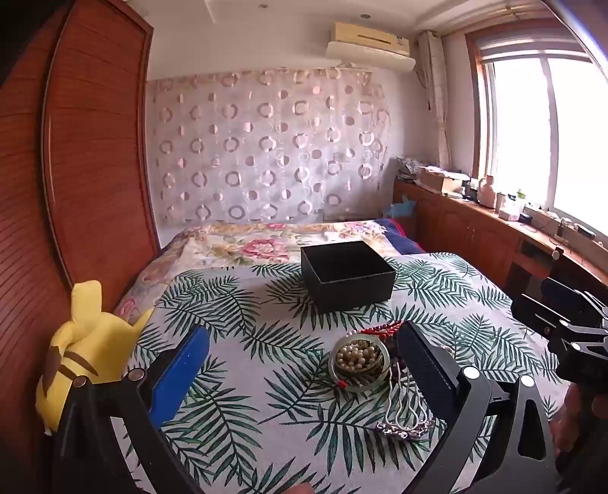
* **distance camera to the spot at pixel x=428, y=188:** 1.73 m
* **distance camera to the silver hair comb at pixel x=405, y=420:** 0.19 m
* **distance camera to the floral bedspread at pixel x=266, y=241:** 1.35 m
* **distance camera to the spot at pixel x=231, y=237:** 1.36 m
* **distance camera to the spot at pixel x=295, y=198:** 2.18 m
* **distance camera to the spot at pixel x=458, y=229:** 1.42 m
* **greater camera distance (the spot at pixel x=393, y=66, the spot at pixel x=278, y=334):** The spot at pixel x=393, y=66
